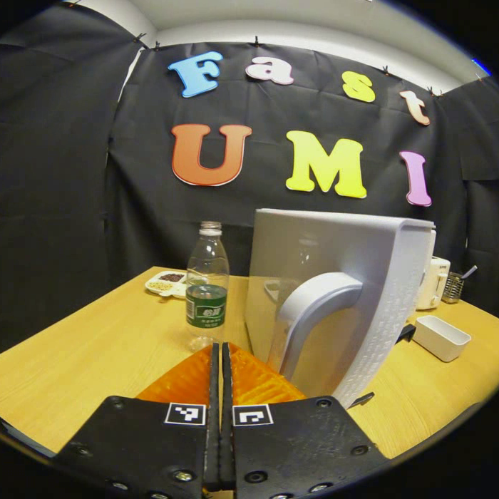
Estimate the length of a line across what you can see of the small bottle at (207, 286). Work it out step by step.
True size ≈ 5.6 cm
Edge pixels: (187, 286), (228, 286)
Apparent size = 228 - 187 = 41 px
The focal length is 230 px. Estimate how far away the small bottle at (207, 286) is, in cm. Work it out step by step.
Distance from the camera = focal length * true size / apparent size = 230 * 5.6 / 41 = 31.4 cm
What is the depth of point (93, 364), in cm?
22.9
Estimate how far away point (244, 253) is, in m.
0.82
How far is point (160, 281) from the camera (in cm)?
56.7
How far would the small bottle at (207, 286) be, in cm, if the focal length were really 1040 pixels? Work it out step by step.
Distance from the camera = focal length * true size / apparent size = 1040 * 5.6 / 41 = 142.0 cm
